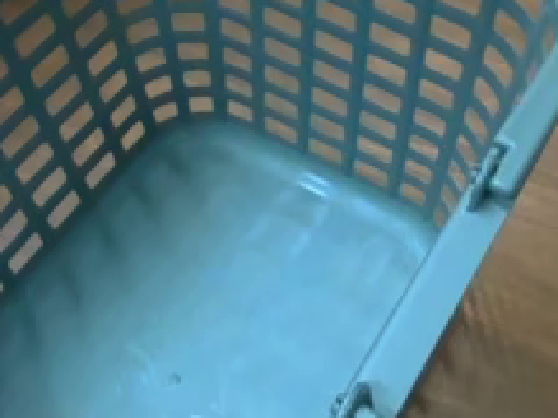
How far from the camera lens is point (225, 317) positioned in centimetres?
53.2

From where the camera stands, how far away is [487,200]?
0.915ft

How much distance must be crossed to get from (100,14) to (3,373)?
0.216 meters

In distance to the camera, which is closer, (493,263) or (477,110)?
(477,110)

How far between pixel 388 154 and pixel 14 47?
0.221m

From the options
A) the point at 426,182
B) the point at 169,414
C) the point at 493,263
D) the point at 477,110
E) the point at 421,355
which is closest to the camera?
the point at 421,355

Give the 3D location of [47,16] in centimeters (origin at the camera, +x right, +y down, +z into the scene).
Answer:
(-12.1, -10.3, 49.0)

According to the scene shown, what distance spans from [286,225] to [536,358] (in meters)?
0.191

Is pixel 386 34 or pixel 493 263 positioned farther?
pixel 493 263

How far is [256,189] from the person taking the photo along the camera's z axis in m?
0.584

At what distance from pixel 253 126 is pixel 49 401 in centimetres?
22.3

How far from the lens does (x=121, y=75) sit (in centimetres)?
56.0

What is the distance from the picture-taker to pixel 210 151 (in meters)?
0.601

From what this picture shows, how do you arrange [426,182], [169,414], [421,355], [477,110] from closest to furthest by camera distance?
[421,355], [477,110], [169,414], [426,182]

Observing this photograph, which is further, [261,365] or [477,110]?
[261,365]

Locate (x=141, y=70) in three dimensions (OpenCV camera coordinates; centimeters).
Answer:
(-8.3, -8.7, 56.2)

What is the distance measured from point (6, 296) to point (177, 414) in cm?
12.6

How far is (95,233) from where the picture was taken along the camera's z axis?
1.854 ft

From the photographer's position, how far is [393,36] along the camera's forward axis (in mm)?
468

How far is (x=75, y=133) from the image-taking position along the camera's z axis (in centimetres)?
53.5

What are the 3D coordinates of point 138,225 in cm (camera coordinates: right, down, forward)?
(-8.8, 1.2, 57.1)

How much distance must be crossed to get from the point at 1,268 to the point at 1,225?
29 millimetres

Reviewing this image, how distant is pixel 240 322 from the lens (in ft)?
1.738
